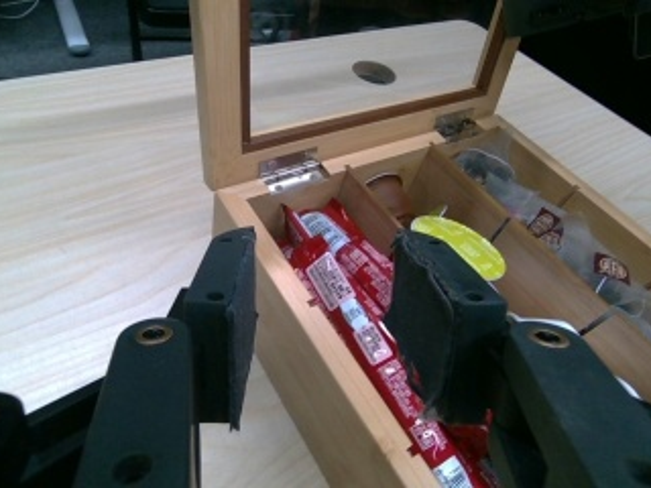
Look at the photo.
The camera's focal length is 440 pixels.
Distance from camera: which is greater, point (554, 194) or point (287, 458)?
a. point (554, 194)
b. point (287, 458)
a
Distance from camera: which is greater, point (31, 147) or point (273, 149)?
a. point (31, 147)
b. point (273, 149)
a
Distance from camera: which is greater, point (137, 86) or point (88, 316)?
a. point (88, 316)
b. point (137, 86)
b
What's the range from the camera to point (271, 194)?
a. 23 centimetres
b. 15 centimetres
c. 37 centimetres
a
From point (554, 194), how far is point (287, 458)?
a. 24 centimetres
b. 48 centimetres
a
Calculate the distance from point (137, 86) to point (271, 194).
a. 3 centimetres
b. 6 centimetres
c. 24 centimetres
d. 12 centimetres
c
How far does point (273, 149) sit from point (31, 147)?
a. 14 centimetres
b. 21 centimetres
b
